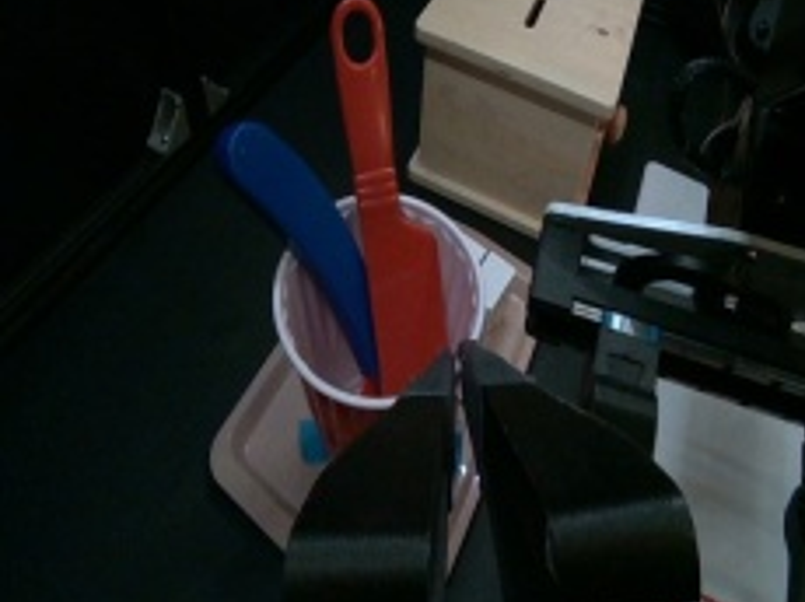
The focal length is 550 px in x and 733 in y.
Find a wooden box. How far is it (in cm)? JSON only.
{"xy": [526, 50], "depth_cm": 39.2}
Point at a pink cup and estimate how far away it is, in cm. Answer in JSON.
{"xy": [309, 334], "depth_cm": 28.8}
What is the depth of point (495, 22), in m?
0.410
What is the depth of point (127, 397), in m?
0.344
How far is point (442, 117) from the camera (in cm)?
43.6
